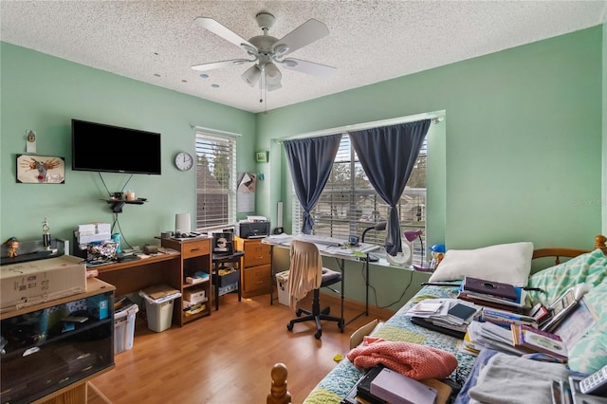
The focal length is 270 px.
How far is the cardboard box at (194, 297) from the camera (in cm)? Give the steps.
Edges: (183, 298), (205, 295)
True size ≈ 25.3 cm
Size in pixels = √((205 − 183)² + (298 − 295)²) = 22 px
Distance = focal length × true size ÷ size in pixels = 270 × 25.3 ÷ 22 = 310.5 cm
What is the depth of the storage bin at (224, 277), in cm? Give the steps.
Edges: (213, 282), (239, 276)
True size ≈ 33.8 cm
Size in pixels = √((239 − 213)² + (282 − 276)²) = 27 px
Distance = focal length × true size ÷ size in pixels = 270 × 33.8 ÷ 27 = 338.0 cm
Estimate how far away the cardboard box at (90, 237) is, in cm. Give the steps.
Edges: (75, 237), (110, 238)
True size ≈ 32.8 cm
Size in pixels = √((110 − 75)² + (238 − 237)²) = 35 px
Distance = focal length × true size ÷ size in pixels = 270 × 32.8 ÷ 35 = 253.0 cm
